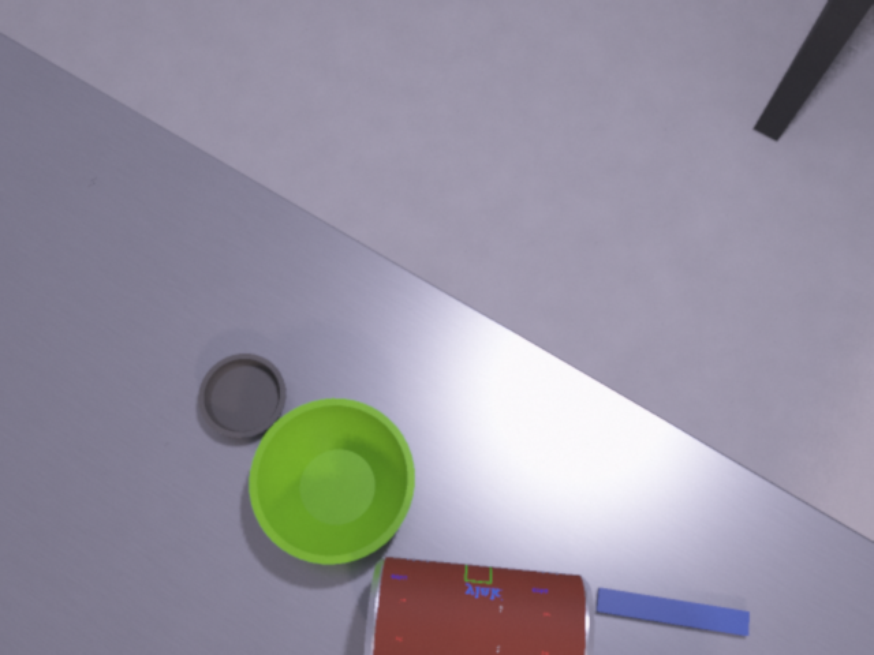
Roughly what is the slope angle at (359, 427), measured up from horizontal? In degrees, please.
54
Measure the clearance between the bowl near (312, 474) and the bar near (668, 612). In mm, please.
126
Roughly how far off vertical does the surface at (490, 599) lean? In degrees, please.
66
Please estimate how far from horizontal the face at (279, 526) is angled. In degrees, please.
58
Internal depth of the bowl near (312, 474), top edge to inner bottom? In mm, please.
30
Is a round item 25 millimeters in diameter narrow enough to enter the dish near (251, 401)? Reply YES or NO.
YES
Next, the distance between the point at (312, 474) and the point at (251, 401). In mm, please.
63
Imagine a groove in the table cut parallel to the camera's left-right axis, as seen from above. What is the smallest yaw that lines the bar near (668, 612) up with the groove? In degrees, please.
9
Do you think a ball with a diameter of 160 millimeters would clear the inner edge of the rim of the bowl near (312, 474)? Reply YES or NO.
NO
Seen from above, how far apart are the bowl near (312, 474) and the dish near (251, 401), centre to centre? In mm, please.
85
